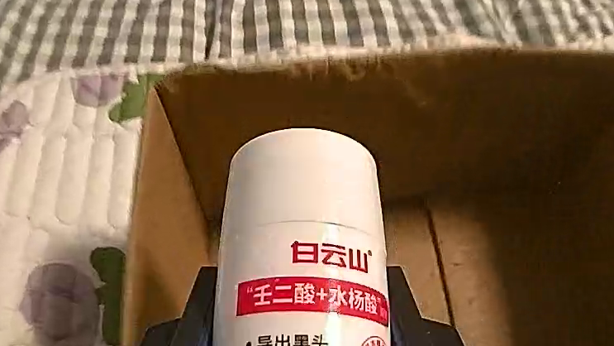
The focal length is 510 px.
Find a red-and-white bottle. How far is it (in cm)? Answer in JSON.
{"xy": [301, 335], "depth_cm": 7.9}
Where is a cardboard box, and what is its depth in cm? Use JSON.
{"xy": [554, 219], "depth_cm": 25.9}
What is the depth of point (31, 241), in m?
0.236
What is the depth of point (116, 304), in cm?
23.4
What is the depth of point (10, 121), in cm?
27.6
